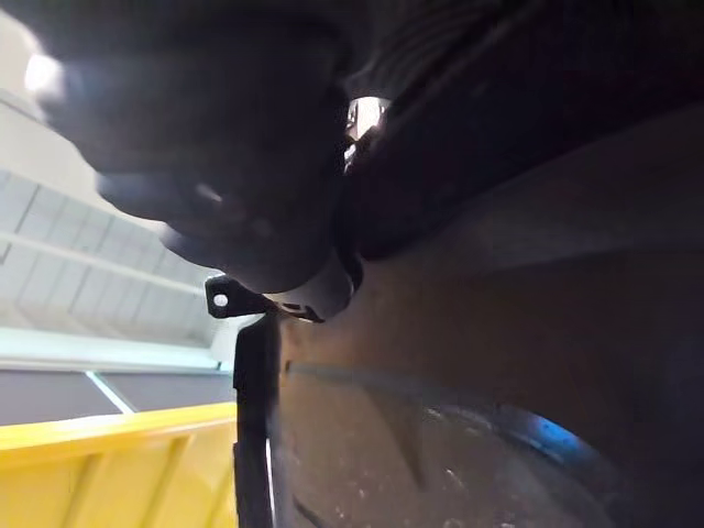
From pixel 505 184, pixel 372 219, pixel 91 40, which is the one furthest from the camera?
pixel 372 219

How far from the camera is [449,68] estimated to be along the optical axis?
0.216 ft

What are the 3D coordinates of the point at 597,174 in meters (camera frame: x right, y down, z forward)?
(0.049, -0.019, 0.064)

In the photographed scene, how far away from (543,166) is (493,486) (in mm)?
88

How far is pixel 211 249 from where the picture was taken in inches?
3.40

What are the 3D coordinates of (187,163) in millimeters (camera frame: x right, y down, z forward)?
(-30, -22, 64)

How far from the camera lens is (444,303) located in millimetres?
113

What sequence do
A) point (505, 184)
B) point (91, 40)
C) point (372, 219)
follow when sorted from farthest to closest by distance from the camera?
point (372, 219) > point (505, 184) > point (91, 40)

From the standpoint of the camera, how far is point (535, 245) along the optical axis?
0.072 meters

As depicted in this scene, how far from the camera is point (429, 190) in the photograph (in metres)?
0.083

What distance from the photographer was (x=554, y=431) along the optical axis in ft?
0.221

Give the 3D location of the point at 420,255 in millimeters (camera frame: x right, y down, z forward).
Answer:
(28, -7, 121)

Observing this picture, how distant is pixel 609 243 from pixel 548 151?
0.86 inches

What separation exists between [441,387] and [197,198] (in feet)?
0.289

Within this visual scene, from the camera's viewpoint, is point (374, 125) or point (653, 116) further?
point (374, 125)

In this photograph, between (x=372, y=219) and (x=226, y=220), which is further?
(x=372, y=219)

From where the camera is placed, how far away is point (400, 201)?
8.9cm

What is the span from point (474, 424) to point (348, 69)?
89 mm

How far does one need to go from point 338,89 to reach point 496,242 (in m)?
0.048

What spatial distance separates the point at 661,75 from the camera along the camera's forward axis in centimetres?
5.6

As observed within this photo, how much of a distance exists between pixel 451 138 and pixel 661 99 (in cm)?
3.6

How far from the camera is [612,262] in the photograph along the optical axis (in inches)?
2.43

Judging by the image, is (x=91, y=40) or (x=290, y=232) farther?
(x=290, y=232)
